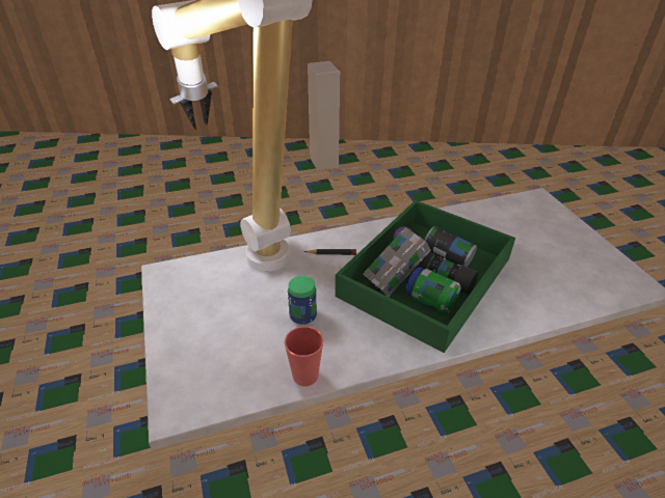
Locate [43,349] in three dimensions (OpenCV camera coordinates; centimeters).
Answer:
(-130.1, 45.1, 220.1)

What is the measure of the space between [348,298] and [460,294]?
0.936ft

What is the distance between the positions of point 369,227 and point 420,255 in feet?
0.90

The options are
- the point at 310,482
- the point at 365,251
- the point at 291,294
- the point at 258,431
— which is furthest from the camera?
the point at 258,431

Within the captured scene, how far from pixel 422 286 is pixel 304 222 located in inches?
73.04

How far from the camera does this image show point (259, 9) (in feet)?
2.63

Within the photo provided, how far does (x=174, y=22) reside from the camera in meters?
1.06

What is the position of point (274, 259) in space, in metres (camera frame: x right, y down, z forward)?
(-0.151, 0.028, 1.278)

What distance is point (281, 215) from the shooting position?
125.2cm

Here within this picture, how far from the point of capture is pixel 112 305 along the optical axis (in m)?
2.41

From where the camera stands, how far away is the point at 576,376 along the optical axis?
2107mm

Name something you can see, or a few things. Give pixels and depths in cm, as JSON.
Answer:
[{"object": "jar", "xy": [302, 300], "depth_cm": 109.5}, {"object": "marker", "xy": [333, 251], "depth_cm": 133.8}, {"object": "cup", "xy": [303, 346], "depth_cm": 102.6}]

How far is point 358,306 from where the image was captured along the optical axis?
3.894ft

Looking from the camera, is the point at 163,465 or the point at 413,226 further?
the point at 163,465

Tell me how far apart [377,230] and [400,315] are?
15.10 inches

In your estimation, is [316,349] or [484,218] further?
[484,218]

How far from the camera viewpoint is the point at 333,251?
4.391 ft

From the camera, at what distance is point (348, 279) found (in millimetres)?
1163
